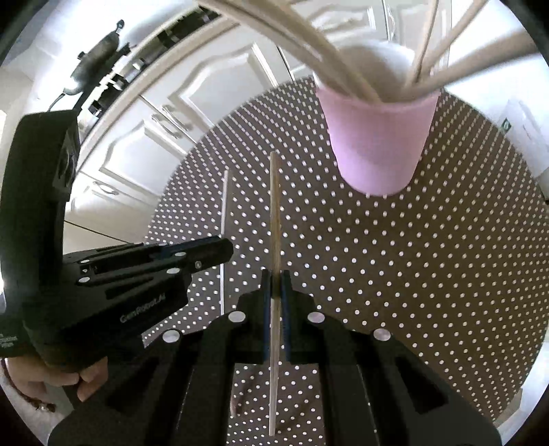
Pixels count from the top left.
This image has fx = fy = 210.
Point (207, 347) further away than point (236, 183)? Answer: nope
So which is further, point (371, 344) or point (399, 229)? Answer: point (399, 229)
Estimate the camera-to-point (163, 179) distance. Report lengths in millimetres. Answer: approximately 796 millimeters
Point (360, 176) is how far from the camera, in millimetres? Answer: approximately 167 millimeters
